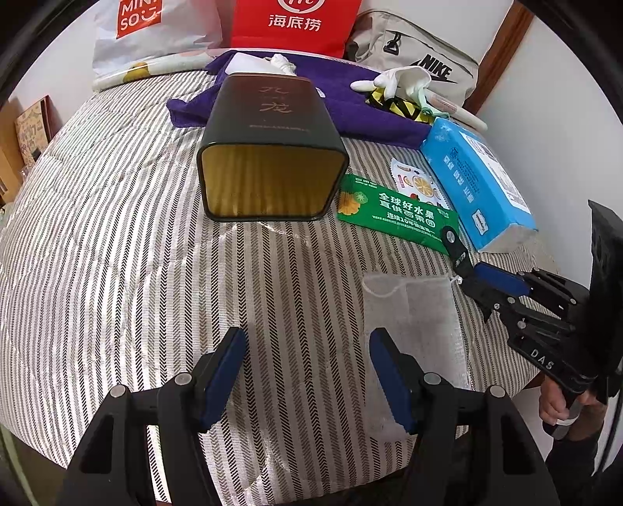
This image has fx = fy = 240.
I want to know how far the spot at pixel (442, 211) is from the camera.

Estimated at 0.201 m.

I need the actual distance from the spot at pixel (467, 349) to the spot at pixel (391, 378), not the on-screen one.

roughly 0.117 m

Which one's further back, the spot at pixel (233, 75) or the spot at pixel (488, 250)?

The more distant is the spot at pixel (488, 250).

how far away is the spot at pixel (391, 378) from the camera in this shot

It's 0.082 m away.

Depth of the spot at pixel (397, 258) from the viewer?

Close to 0.168 m.

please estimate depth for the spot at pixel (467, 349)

It's 0.150 m away.

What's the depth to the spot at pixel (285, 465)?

The camera is 0.096 m from the spot at pixel (285, 465).

